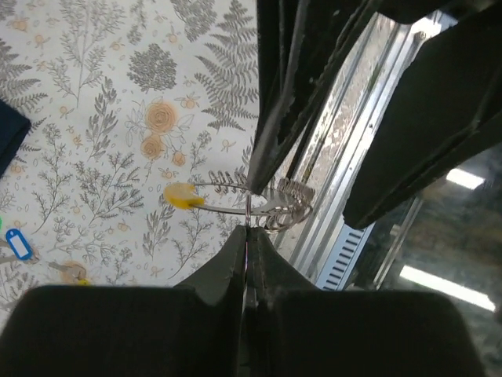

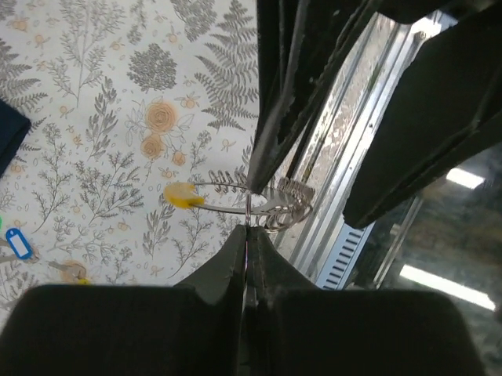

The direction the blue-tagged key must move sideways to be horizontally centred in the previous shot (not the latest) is right.
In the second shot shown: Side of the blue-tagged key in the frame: left.
